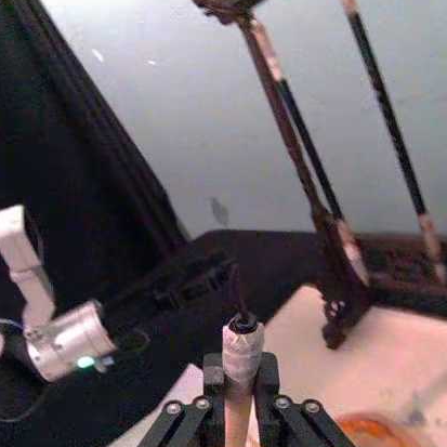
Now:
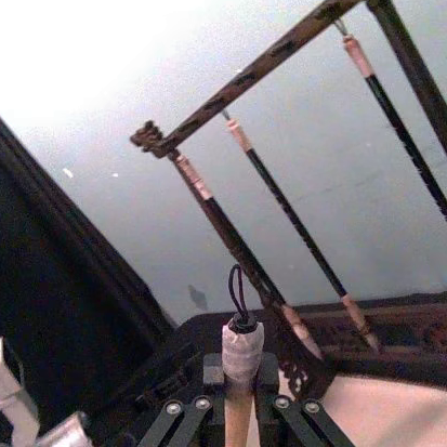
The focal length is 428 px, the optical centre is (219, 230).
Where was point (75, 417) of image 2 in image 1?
[91, 304]
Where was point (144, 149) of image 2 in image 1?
[207, 13]
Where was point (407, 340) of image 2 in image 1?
out of view
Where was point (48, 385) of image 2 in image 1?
[55, 276]
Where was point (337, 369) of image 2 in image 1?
[378, 300]
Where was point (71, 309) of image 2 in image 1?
[86, 203]
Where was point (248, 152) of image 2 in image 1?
[352, 16]
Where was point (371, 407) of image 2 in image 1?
[414, 343]
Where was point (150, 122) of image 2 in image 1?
out of view
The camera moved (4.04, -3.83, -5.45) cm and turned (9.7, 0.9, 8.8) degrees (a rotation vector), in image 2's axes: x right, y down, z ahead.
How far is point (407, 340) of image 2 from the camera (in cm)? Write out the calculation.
Same point in image 1: out of view, so can't triangulate
Depth by eye ≈ 38.1 cm
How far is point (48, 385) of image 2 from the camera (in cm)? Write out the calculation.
Same point in image 1: (55, 276)
Lens distortion: small
With the camera's turn undone = (55, 276) rotated by (-9.7, -0.9, -8.8) degrees = (56, 378)
Parallax in x = 56 - 48 = 8 px, too small to triangulate
Depth by eye ≈ 96.9 cm
